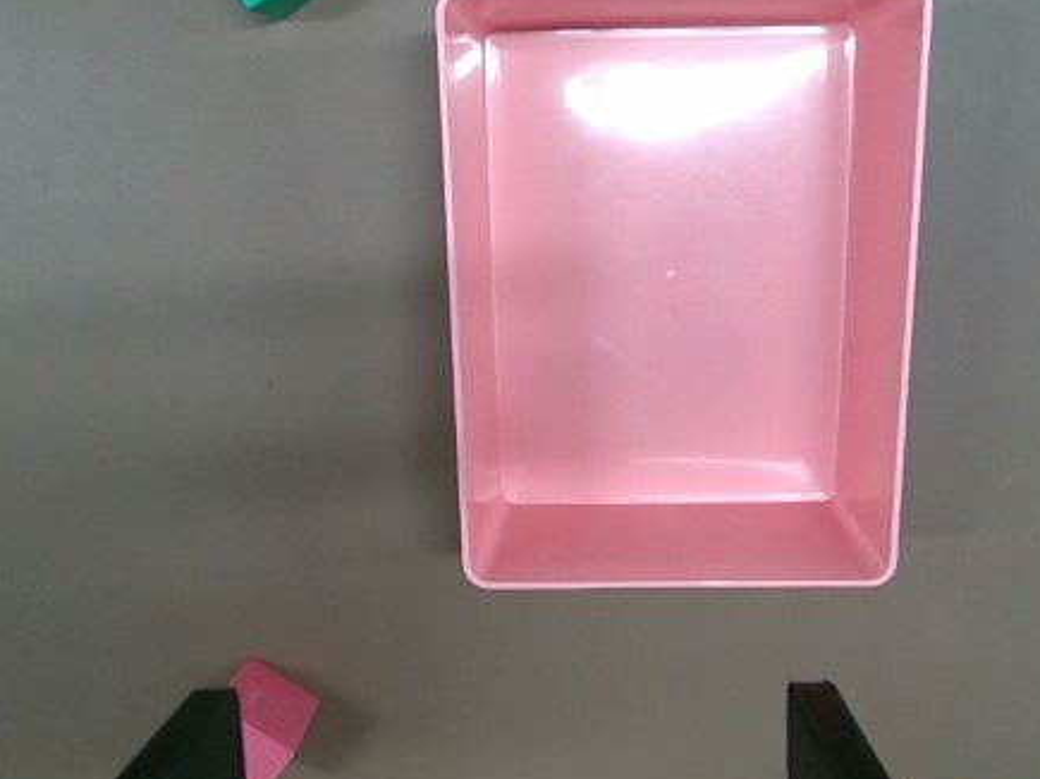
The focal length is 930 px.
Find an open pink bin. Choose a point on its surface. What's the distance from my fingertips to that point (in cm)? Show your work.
Where the fingertips would meet: pixel (515, 696), depth: about 16.4 cm
Open pink bin: pixel (902, 285), depth: about 48.1 cm
Forward = object depth - fingertip depth = 48.1 - 16.4 = 31.7 cm
Right of the fingertips: about 18.0 cm
Down from the fingertips: about -9.9 cm
Distance = sqrt(forward^2 + right^2 + down^2) = sqrt(31.7^2 + 18.0^2 + (-9.9)^2) = 37.8 cm
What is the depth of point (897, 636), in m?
0.631
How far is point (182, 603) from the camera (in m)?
0.643
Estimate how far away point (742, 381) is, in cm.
59.1
